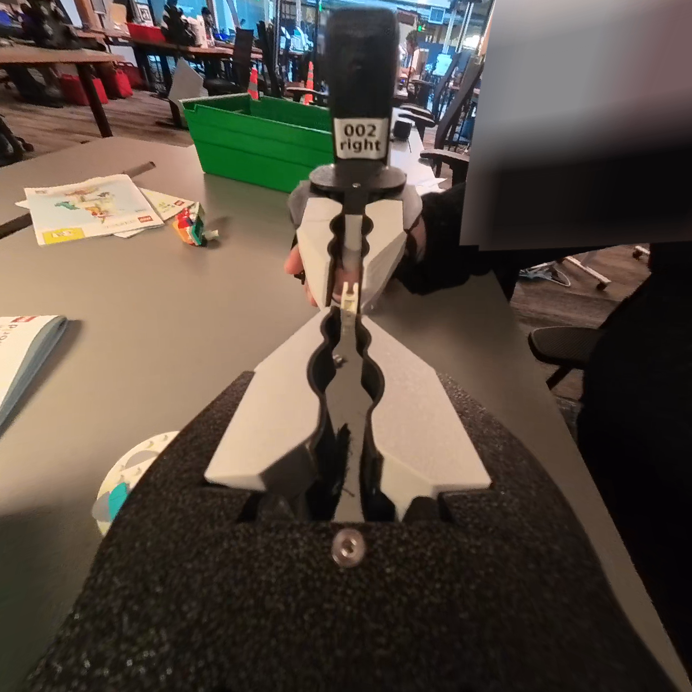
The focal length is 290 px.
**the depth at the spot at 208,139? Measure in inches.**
19.1 inches

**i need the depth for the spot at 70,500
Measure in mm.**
159 millimeters

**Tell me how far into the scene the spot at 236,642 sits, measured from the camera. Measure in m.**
0.040 meters

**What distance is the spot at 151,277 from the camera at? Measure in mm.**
304 millimeters

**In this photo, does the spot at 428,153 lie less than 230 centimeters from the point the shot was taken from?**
yes

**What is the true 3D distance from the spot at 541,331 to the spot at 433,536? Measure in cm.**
52.6 centimeters

